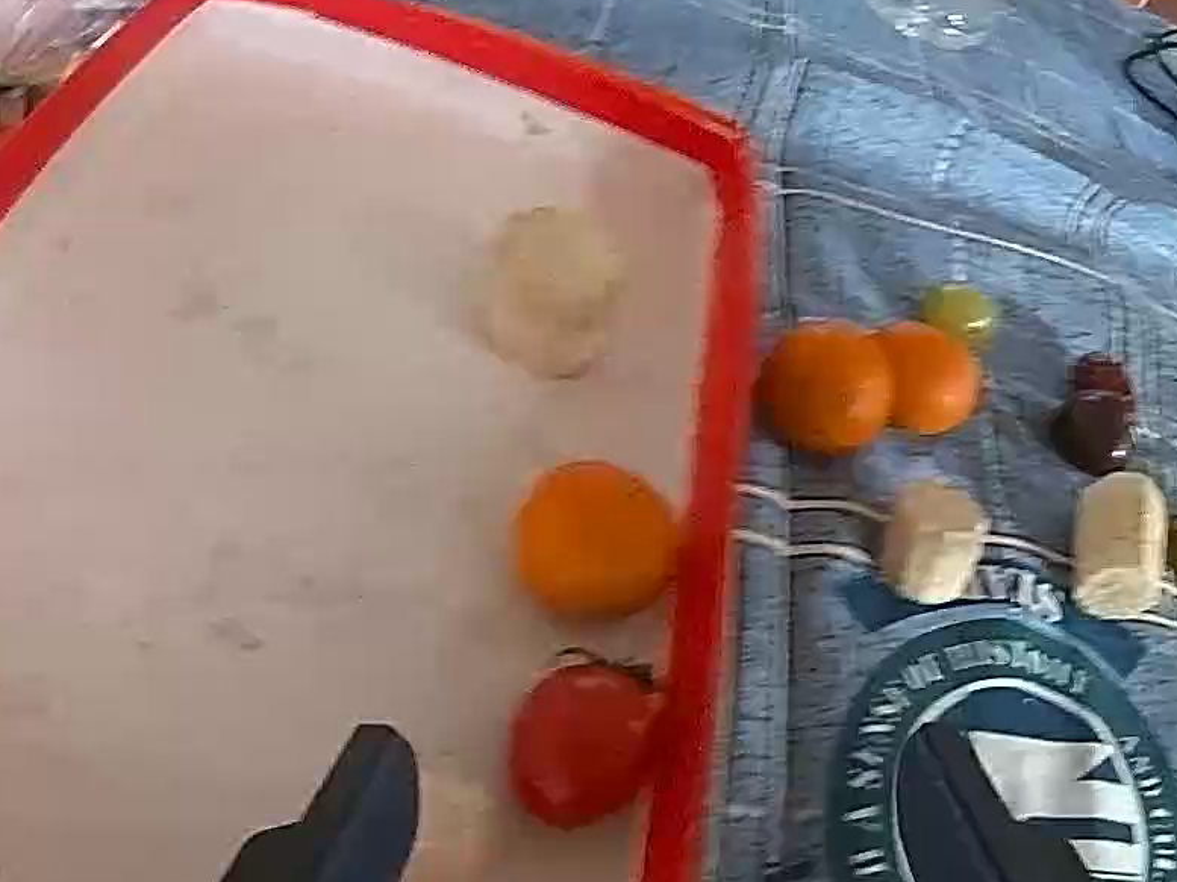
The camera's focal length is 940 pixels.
A gripper closing on the small red tomato at (x=579, y=738) needs an opening of about 2.8 cm.
Relative to the camera, the small red tomato at (x=579, y=738) sits at a depth of 17.2 cm.
